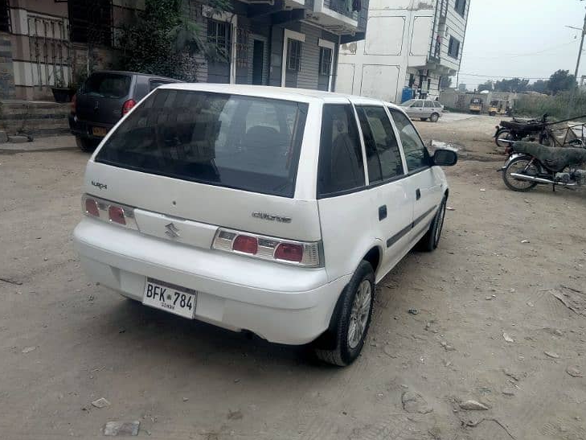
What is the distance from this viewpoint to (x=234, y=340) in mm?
3392

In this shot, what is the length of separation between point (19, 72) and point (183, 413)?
11888 millimetres

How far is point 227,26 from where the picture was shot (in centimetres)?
1637

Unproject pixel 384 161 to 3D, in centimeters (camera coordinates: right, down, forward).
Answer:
(67, -43, 363)

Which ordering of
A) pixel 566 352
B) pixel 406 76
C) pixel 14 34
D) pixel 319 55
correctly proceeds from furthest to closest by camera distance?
pixel 406 76
pixel 319 55
pixel 14 34
pixel 566 352

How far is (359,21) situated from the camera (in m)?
23.0

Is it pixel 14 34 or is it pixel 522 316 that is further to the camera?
pixel 14 34

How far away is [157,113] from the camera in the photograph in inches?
126

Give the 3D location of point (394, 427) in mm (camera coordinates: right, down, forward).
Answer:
(553, 1133, 2687)

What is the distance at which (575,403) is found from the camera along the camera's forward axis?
9.98 feet

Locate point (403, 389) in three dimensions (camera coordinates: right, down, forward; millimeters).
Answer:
(679, 1046, 3034)

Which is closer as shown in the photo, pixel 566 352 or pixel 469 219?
pixel 566 352

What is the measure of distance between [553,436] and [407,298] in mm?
1781

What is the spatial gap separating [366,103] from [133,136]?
1.65m

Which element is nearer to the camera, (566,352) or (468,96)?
(566,352)

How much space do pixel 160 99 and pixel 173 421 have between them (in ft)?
6.61

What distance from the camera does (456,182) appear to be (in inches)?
410

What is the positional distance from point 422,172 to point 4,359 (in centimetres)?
352

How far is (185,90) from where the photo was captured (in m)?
3.22

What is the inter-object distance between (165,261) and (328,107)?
132 cm

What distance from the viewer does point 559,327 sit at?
4050mm

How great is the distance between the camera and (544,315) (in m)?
4.26

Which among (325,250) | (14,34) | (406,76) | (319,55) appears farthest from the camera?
(406,76)
